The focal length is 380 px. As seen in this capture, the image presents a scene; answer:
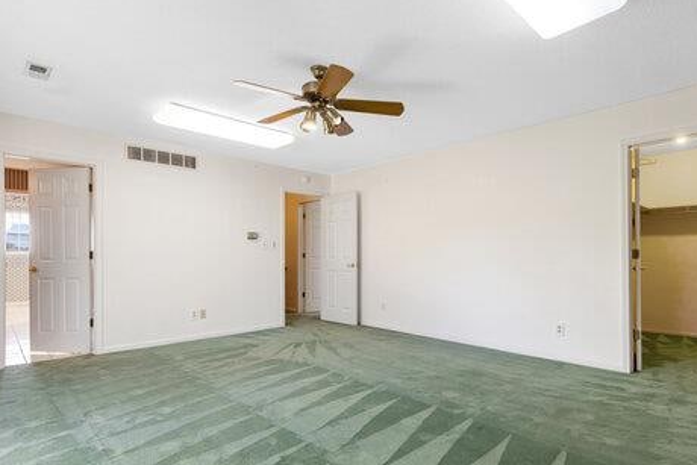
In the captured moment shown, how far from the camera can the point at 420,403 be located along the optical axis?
2722 mm

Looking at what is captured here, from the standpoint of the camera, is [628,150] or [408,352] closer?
[628,150]

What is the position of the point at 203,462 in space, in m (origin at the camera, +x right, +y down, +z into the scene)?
(-0.77, 1.24, 2.03)

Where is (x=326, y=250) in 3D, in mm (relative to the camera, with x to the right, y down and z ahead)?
(-351, 340, 6726)

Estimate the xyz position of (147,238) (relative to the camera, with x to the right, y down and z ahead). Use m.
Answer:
(-2.43, 0.09, 4.88)

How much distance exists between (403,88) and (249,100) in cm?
138

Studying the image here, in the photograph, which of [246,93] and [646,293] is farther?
[646,293]

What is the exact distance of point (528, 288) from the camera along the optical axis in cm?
406

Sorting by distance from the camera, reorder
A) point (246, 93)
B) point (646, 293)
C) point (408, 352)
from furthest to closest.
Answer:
point (646, 293) → point (408, 352) → point (246, 93)

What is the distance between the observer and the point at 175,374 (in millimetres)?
3599

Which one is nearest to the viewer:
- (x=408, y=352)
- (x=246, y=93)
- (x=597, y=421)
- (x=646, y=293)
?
(x=597, y=421)

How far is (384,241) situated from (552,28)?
3.96 m

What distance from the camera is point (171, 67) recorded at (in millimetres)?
3051

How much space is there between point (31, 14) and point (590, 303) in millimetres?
4817

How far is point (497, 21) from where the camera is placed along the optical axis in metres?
2.31

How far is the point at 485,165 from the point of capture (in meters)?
4.55

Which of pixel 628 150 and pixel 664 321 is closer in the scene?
pixel 628 150

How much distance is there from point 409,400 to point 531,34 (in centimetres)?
266

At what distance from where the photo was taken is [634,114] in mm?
3401

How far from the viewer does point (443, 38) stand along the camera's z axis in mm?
2503

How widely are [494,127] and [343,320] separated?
12.3 ft

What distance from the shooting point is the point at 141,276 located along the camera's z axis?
4804 millimetres

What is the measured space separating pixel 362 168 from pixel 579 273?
3618 millimetres
